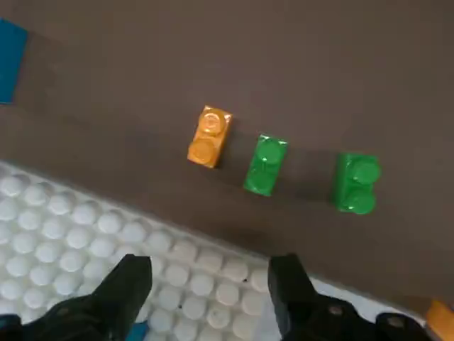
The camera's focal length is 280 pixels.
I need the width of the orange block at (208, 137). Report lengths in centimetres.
About 3.4 cm.
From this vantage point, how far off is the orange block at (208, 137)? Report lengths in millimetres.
Looks like 290 mm.
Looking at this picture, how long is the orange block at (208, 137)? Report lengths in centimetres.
Estimated 5.9 cm.
